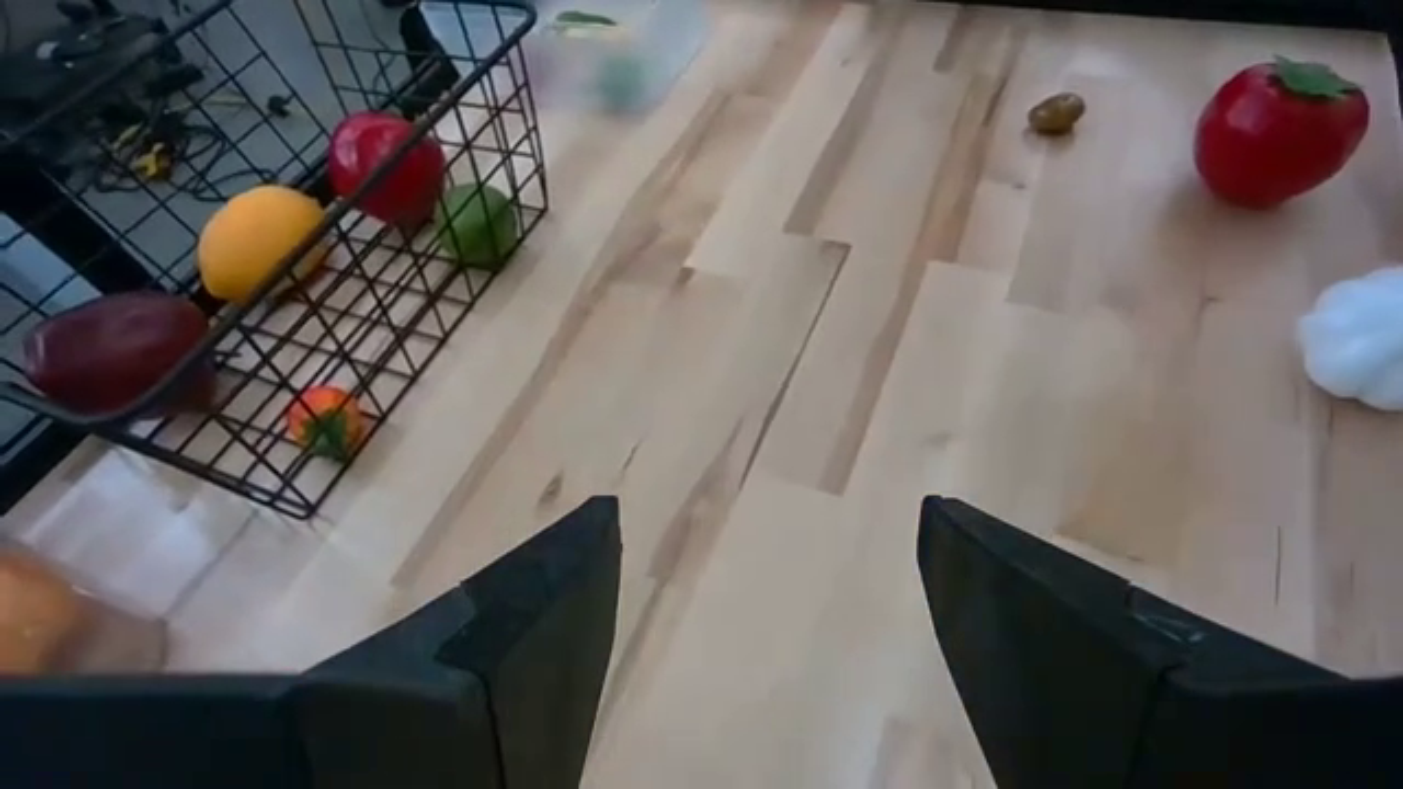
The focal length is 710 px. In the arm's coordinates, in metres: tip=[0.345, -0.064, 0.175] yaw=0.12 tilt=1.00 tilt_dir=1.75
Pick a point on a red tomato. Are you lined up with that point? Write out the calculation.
Red tomato: at (1279, 128)
Where the gripper would land if it went straight down: (781, 762)
Error right in the picture ≈ 0.256 m
Error up in the picture ≈ 0.261 m
Picture right, in the arm's axes = (cos(yaw), sin(yaw)) = (cos(0.12), sin(0.12)) = (0.993, 0.120)
Picture up, in the arm's axes = (-sin(yaw), cos(yaw)) = (-0.120, 0.993)
Move = error right · picture right + error up · picture up = 0.256 · (0.993, 0.120) + 0.261 · (-0.120, 0.993) = (0.223, 0.290) m
Target = tip + move = (0.345, -0.064) + (0.223, 0.290) = (0.568, 0.226) m
Length of the move = √(0.223² + 0.290²) = 0.366 m
Lined up (within 0.02 m)? 0.366 ≥ 0.02, so no
